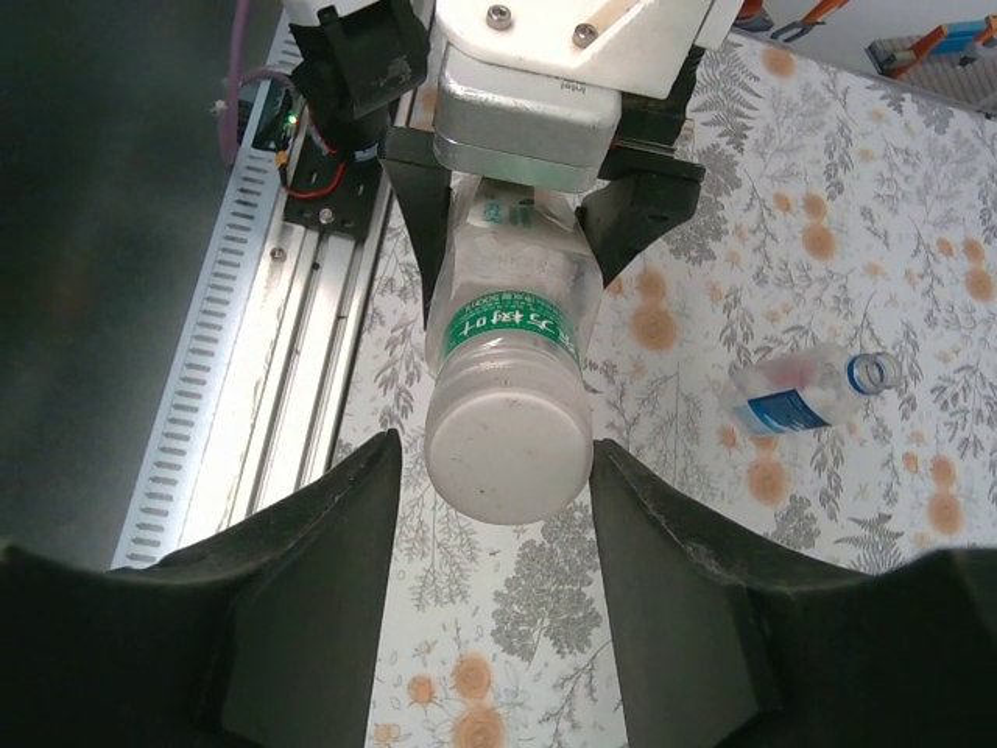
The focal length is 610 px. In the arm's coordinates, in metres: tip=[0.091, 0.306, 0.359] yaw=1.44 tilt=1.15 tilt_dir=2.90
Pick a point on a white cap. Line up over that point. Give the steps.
White cap: pixel (508, 455)
Where the gripper would land: (494, 450)
Error right in the picture: about 0.000 m
Error up in the picture: about -0.003 m
Picture right, in the arm's axes = (cos(yaw), sin(yaw)) = (cos(1.44), sin(1.44)) = (0.130, 0.991)
Picture up, in the arm's axes = (-sin(yaw), cos(yaw)) = (-0.991, 0.130)
Move = error right * picture right + error up * picture up = 0.000 * (0.130, 0.991) + (-0.003) * (-0.991, 0.130) = (0.003, 0.000) m
Goal = tip + move = (0.091, 0.306) + (0.003, 0.000) = (0.094, 0.306) m
Length of the move = sqrt(0.003^2 + 0.000^2) = 0.003 m
Lined up to begin with (within 0.02 m)? 0.003 < 0.02, so yes
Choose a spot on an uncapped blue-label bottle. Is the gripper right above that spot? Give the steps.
Uncapped blue-label bottle: pixel (803, 398)
Where the gripper would land: (494, 450)
Error right in the picture: about 0.287 m
Error up in the picture: about 0.080 m
Picture right, in the arm's axes = (cos(yaw), sin(yaw)) = (cos(1.44), sin(1.44)) = (0.130, 0.991)
Picture up, in the arm's axes = (-sin(yaw), cos(yaw)) = (-0.991, 0.130)
Move = error right * picture right + error up * picture up = 0.287 * (0.130, 0.991) + 0.080 * (-0.991, 0.130) = (-0.042, 0.295) m
Goal = tip + move = (0.091, 0.306) + (-0.042, 0.295) = (0.049, 0.601) m
Length of the move = sqrt((-0.042)^2 + 0.295^2) = 0.298 m
Lined up (within 0.02 m)? 0.298 >= 0.02, so no
